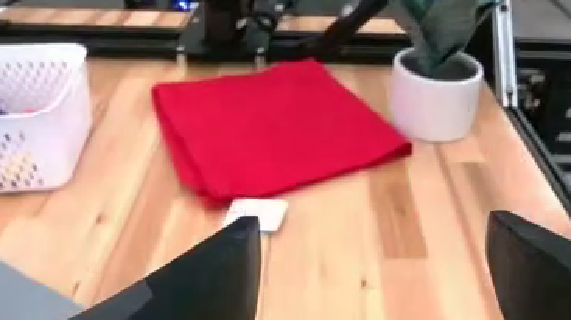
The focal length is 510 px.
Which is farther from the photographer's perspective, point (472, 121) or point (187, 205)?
point (472, 121)

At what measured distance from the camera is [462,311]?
0.364 metres

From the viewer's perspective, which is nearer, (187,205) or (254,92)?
(187,205)

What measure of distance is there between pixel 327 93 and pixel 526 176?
246mm

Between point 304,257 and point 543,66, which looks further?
point 543,66

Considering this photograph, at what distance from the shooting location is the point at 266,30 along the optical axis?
0.710 m

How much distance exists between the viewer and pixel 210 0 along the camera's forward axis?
67.6 centimetres

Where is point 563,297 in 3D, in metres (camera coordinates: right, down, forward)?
(0.043, 0.021, 0.074)

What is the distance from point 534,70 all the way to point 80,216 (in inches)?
24.39

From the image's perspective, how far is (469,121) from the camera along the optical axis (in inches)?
21.54

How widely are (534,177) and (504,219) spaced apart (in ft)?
1.467

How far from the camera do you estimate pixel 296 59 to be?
2.294 feet

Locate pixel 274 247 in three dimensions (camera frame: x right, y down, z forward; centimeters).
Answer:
(-0.8, 7.2, 41.8)

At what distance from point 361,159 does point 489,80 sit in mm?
272

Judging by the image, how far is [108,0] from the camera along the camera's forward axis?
10.791ft

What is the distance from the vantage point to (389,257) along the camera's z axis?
0.408m

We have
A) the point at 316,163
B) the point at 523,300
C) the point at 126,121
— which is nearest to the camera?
the point at 523,300

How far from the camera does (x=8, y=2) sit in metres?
3.238

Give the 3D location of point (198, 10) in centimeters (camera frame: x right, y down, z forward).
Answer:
(-13.6, -23.8, 80.6)

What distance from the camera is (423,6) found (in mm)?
478

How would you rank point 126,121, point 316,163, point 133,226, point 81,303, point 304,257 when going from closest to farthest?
point 81,303
point 304,257
point 133,226
point 316,163
point 126,121

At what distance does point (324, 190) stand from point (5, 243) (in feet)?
0.888

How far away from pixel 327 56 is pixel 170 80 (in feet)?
0.705
